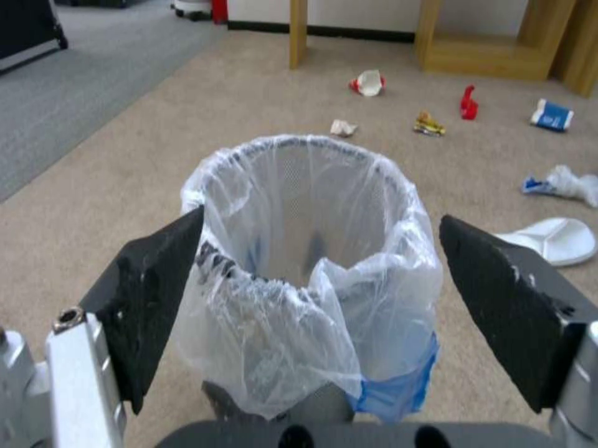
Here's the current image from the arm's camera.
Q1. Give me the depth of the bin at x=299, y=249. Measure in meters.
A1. 0.460 m from the camera.

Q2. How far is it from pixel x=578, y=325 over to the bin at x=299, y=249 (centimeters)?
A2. 39.8 cm

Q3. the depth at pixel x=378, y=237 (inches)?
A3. Close to 14.0 in.

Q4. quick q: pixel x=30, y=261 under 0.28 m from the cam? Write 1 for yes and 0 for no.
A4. 0

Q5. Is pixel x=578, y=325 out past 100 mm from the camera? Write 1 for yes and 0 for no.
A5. 0

